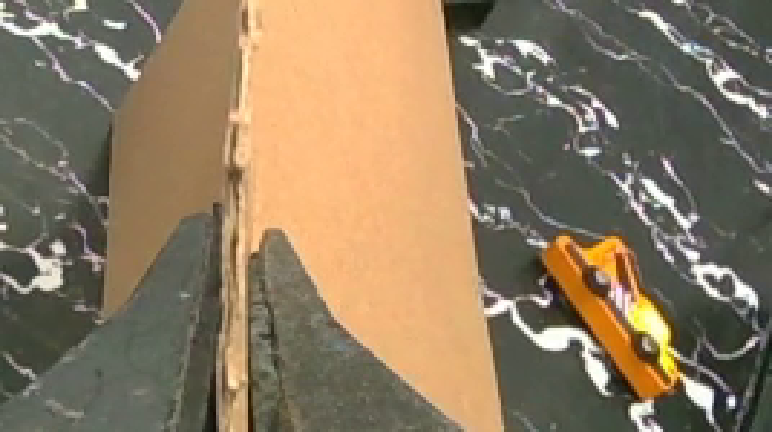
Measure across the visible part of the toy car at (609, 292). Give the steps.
Actual size ≈ 8.5 cm
Edge pixels: (575, 240), (672, 386)
Size in pixels = √((672 − 575)² + (386 − 240)²) = 175 px
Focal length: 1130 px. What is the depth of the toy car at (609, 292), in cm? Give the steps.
Distance = focal length × actual size ÷ size in pixels = 1130 × 8.5 ÷ 175 = 54.9 cm
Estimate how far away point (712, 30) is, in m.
0.75
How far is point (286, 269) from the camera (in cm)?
12.3
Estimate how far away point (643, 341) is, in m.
0.56
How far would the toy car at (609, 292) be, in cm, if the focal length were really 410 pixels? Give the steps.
Distance = focal length × actual size ÷ size in pixels = 410 × 8.5 ÷ 175 = 19.9 cm
